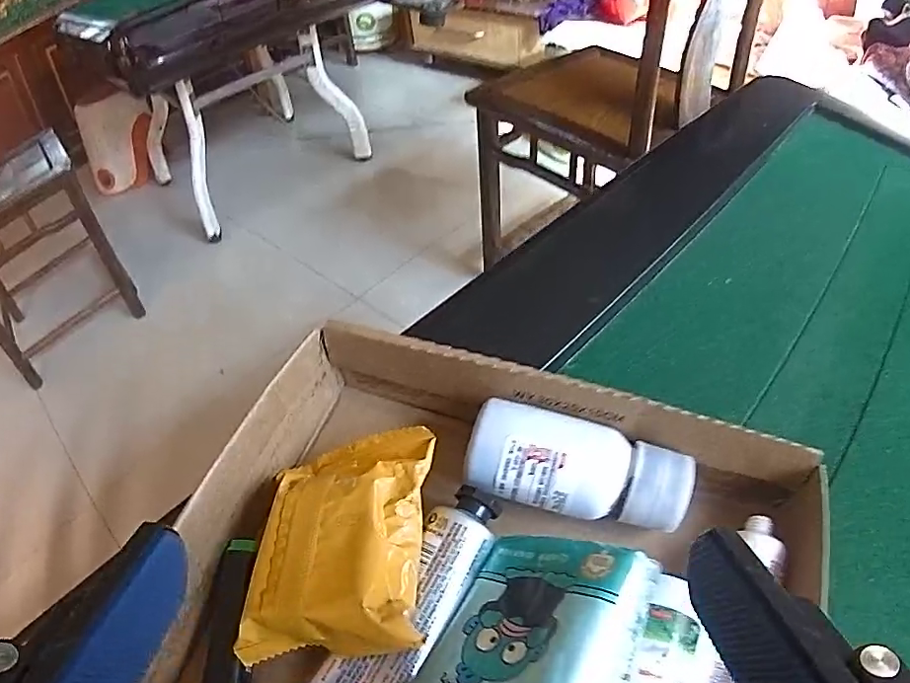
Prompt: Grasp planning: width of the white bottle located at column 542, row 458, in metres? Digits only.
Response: 0.032

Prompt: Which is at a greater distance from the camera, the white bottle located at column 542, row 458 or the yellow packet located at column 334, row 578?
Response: white bottle

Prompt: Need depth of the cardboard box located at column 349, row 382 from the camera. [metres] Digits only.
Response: 0.252

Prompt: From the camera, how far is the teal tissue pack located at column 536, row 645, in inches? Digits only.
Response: 5.8

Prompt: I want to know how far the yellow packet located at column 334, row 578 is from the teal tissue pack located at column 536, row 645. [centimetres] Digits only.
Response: 5.8

